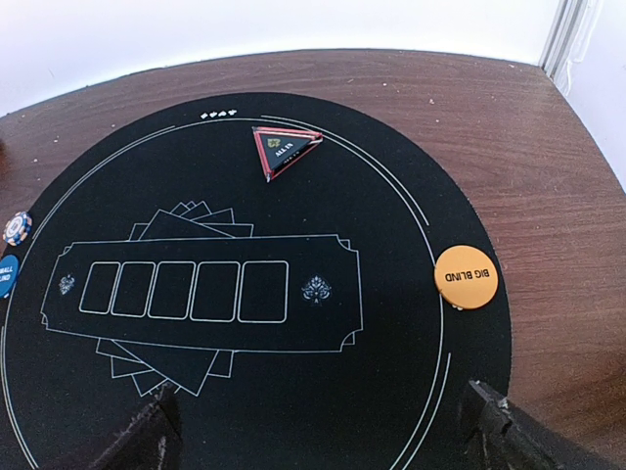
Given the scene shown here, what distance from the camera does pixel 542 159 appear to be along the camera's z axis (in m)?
0.285

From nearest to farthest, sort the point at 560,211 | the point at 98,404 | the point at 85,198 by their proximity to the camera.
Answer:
the point at 98,404, the point at 560,211, the point at 85,198

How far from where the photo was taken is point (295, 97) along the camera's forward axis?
13.54 inches

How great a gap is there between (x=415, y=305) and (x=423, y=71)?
0.998 ft

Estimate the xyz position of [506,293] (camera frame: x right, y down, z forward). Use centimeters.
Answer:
(13.6, 4.4, 21.1)

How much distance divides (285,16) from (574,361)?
1.652 feet

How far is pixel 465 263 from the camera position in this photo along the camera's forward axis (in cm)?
22.2

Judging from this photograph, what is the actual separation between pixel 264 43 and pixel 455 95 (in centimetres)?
27.6

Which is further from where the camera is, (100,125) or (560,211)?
(100,125)

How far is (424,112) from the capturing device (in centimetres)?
32.5

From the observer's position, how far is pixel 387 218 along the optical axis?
0.823 ft

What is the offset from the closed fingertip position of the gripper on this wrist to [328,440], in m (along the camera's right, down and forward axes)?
(0.004, 0.067, 0.077)

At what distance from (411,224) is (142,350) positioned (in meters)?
0.219

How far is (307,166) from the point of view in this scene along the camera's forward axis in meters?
0.284

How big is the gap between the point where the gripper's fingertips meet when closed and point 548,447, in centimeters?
6.5

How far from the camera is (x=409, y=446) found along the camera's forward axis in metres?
0.163

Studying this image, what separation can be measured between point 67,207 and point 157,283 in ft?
0.544

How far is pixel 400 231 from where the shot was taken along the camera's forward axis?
0.801ft

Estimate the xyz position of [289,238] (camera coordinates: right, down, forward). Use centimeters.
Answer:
(-2.1, 0.4, 24.6)

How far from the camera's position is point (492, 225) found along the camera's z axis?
0.245m

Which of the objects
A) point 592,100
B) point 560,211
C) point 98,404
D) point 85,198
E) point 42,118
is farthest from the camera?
point 42,118

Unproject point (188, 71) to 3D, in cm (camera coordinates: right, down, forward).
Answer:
(-18.3, -22.6, 40.7)

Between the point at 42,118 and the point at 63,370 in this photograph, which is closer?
the point at 63,370

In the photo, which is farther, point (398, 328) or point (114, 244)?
point (114, 244)

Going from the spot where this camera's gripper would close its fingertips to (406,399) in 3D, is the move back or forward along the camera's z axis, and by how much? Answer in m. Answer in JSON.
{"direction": "forward", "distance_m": 0.088}

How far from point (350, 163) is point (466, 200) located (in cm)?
10.4

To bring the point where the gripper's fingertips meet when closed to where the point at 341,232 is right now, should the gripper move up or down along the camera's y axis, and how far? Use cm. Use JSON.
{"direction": "up", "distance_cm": 5.4}
